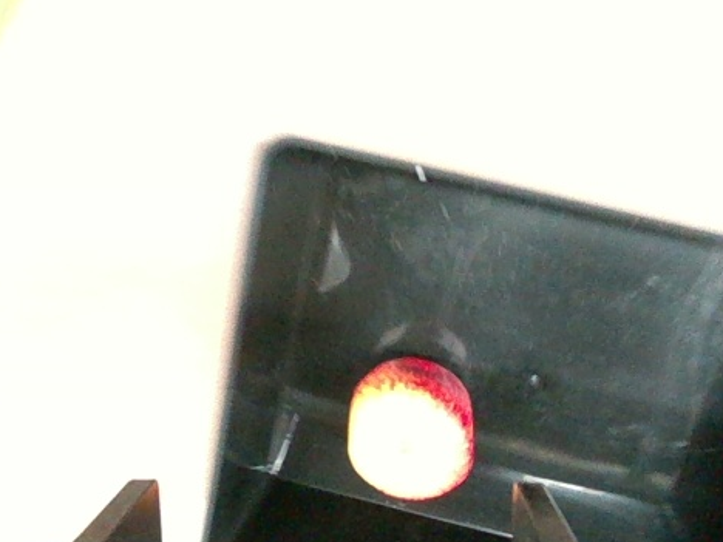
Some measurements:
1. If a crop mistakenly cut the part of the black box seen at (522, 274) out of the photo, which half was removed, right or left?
right
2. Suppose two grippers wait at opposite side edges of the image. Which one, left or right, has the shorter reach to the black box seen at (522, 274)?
right
